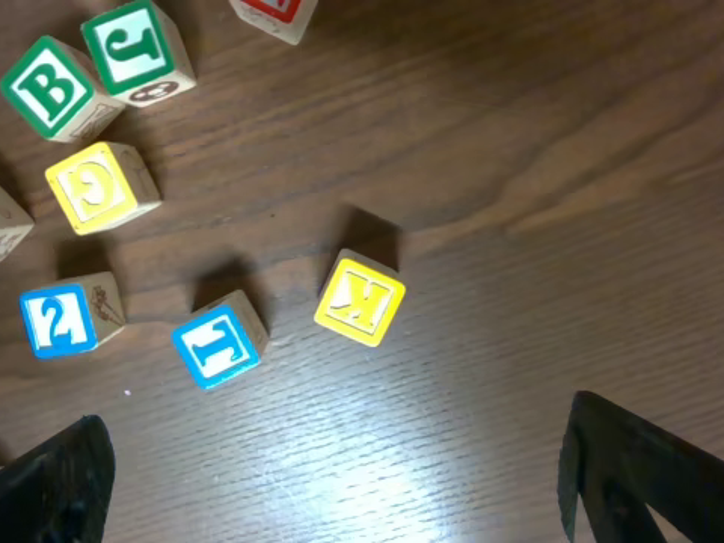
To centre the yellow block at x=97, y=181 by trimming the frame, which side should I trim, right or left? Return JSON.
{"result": "right"}
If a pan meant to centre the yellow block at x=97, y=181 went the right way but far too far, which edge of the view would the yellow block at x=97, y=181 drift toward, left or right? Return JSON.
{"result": "right"}
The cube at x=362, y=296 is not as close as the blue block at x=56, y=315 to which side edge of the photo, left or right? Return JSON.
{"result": "left"}
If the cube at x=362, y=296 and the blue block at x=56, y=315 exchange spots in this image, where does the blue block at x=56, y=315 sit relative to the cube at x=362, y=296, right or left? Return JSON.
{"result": "right"}
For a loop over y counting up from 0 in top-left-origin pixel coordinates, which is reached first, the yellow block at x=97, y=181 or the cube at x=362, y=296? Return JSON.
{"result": "the yellow block"}
